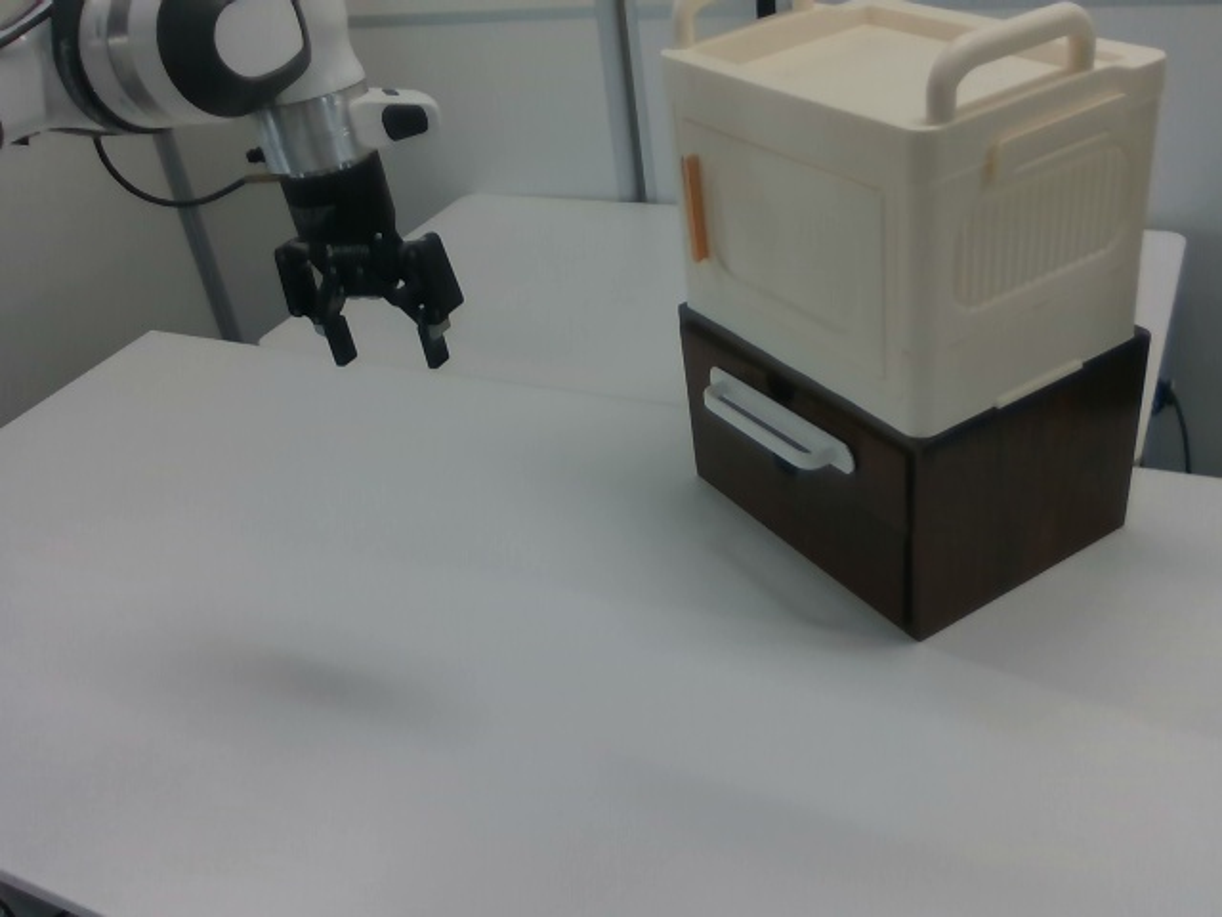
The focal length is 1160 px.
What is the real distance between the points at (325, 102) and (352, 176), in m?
0.06
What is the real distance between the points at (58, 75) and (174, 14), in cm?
10.7
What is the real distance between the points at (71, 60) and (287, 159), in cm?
14.6
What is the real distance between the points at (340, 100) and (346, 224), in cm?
8.7
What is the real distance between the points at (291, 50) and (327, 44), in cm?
5.4
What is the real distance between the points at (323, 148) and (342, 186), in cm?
3.2
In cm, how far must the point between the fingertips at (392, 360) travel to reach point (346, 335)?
4.8
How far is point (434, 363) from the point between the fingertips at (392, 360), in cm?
5.1
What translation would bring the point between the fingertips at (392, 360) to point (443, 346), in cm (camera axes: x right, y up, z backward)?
4.6, 0.8, 3.0
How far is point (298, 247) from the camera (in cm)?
91.0
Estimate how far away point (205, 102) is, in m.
0.71
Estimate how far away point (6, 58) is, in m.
0.71
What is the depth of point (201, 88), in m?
0.71
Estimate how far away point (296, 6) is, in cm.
75.2
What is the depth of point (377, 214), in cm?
85.3
